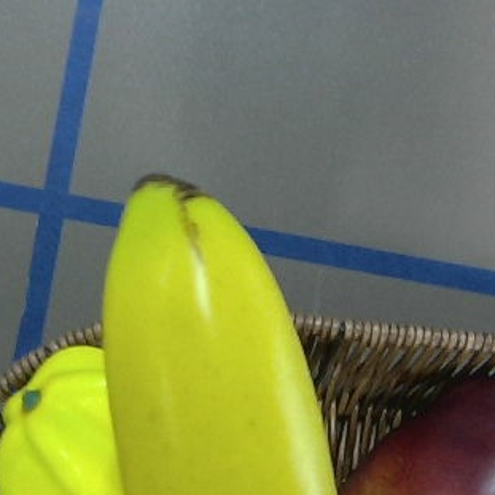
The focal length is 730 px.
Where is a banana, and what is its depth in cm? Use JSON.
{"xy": [214, 409], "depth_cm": 12.6}
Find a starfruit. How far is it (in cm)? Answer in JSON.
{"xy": [54, 460], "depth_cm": 21.7}
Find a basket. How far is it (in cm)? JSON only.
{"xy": [378, 373], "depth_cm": 26.5}
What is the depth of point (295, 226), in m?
0.301
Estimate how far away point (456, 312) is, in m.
0.303
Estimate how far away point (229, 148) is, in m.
0.301
